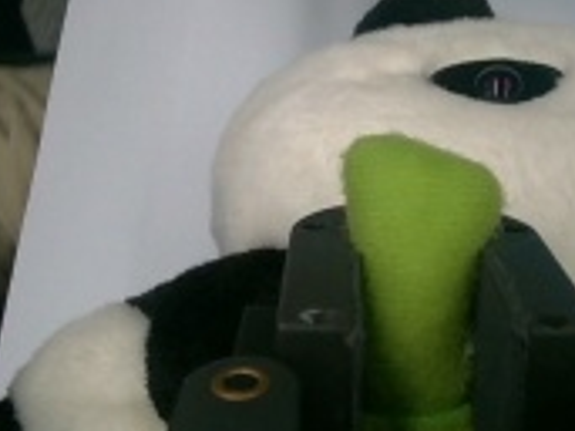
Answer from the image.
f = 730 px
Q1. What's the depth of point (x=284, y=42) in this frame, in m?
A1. Looks like 0.289 m.

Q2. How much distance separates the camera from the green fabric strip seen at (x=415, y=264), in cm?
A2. Approximately 9.4 cm.

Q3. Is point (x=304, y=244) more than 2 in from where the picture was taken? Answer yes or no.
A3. yes

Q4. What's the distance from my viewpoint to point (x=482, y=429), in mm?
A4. It's 89 mm away.

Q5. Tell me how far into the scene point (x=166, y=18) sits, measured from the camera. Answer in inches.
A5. I'd estimate 11.8 in.

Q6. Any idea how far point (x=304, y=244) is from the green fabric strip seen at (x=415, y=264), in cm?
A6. roughly 1.6 cm

